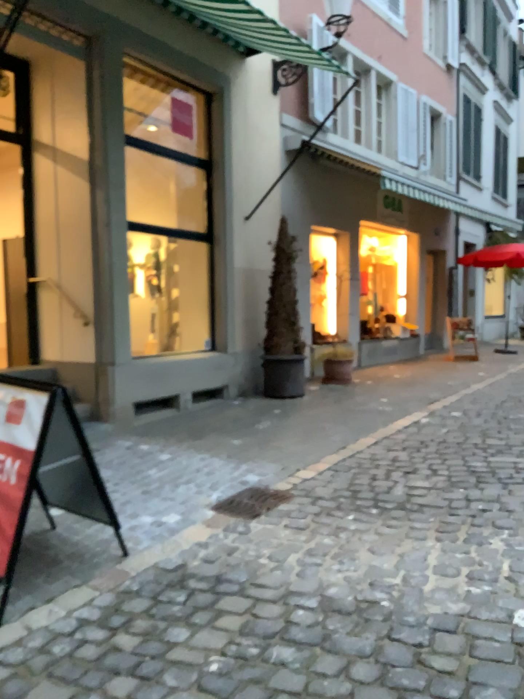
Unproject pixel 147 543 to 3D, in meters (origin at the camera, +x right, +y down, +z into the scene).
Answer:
(-0.63, 1.12, 3.25)

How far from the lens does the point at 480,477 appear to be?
4.05 m

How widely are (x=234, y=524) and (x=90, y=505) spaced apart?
869 millimetres

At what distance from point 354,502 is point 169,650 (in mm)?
1787

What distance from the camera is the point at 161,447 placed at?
4988 mm

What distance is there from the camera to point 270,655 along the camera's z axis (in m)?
2.16

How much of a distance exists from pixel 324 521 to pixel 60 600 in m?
1.52

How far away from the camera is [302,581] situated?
2734 mm

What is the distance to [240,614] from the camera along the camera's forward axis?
2480 millimetres

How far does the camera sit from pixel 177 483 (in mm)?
4168

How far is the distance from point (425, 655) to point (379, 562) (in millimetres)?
807

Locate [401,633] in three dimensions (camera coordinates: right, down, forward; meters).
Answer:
(0.53, 1.11, 2.23)

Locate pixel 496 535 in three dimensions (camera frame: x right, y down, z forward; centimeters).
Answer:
(125, 102, 312)

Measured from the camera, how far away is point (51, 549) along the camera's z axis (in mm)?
3191

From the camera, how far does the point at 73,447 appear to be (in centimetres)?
398

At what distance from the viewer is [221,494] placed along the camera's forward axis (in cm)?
397
